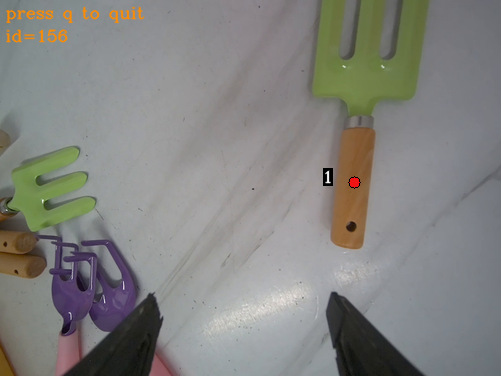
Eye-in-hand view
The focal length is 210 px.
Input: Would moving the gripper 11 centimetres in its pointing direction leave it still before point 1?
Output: No.
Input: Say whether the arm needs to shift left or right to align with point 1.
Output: Right.
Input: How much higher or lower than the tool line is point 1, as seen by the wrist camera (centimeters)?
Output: Up 2.6 centimetres.
